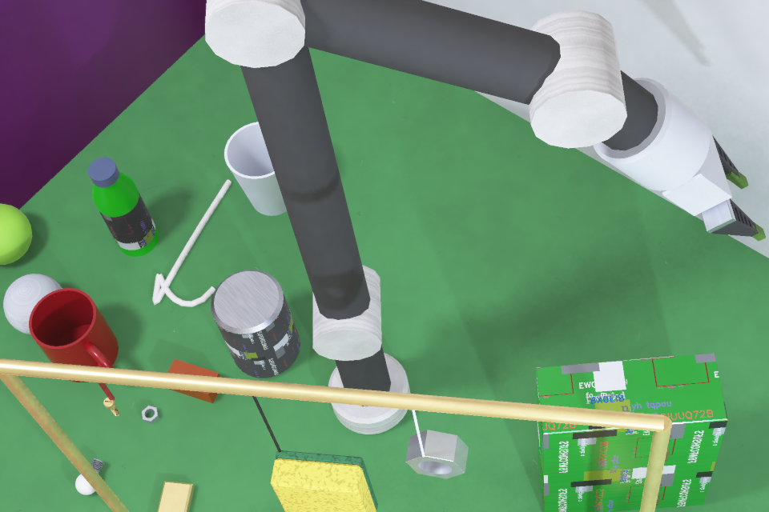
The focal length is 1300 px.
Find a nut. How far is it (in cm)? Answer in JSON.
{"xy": [437, 454], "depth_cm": 93.6}
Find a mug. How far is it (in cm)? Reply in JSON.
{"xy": [68, 325], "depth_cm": 141.6}
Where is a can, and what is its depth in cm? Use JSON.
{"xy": [255, 323], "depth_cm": 128.2}
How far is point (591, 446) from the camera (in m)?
1.115
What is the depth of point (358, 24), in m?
0.811
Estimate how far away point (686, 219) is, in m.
1.416
